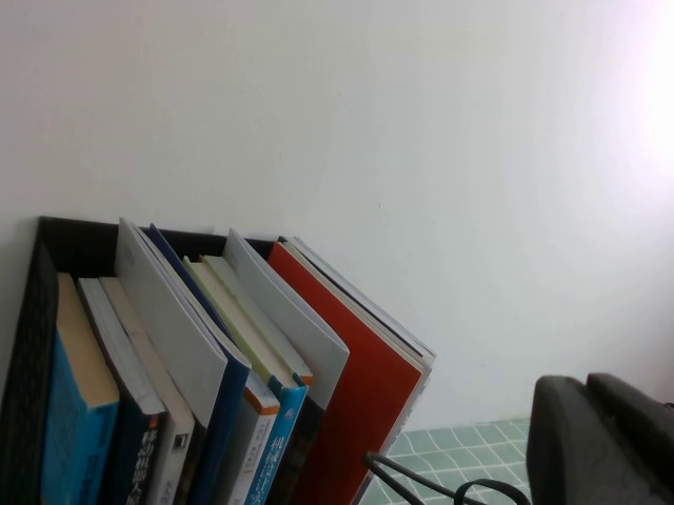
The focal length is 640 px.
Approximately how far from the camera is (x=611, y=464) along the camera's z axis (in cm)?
8.3

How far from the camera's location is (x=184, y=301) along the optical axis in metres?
0.418

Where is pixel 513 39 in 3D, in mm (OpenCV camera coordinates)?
(179, -225, 664)

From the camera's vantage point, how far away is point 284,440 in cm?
42.7

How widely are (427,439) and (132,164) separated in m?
0.637

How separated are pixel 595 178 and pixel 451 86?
1.032 feet

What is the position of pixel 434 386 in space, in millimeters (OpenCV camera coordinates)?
(136, 185, 917)

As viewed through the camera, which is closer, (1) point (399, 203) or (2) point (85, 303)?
(2) point (85, 303)

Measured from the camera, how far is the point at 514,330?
3.126 ft

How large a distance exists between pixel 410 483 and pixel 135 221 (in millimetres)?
522

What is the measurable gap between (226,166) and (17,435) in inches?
11.13

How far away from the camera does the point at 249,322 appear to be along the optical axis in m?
0.465

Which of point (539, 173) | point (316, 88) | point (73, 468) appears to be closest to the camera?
point (73, 468)

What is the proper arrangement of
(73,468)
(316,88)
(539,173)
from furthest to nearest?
1. (539,173)
2. (316,88)
3. (73,468)

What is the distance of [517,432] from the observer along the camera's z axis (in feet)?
3.543

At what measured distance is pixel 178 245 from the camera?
0.572m

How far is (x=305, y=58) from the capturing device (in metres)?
0.556

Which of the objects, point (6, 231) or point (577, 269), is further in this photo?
point (577, 269)

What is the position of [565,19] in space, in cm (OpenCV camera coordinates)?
(24.0, -25.3, 68.6)

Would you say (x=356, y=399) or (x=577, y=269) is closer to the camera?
(x=356, y=399)

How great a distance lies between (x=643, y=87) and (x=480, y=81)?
0.278 m

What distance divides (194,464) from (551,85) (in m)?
0.564

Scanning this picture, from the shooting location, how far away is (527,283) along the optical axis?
2.970 feet
